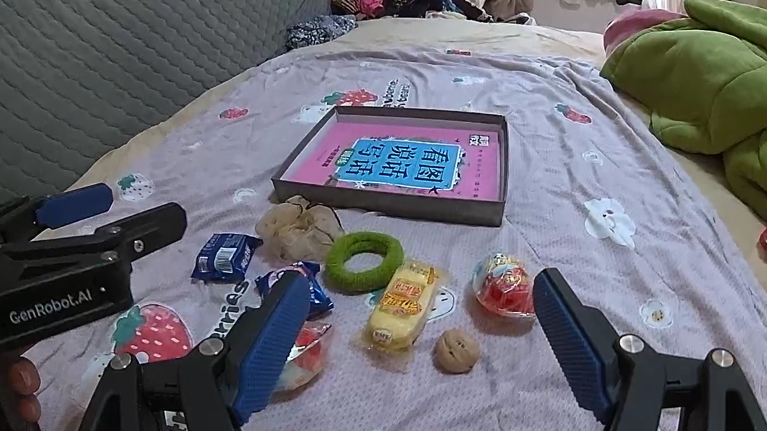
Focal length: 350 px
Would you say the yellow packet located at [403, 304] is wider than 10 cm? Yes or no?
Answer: No.
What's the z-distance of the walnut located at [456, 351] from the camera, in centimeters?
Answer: 23.8 cm.
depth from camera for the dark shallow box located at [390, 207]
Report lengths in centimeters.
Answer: 41.4 cm.
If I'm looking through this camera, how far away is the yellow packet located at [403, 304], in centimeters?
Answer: 26.8 cm.
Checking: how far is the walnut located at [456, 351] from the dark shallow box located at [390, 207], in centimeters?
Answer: 21.1 cm.
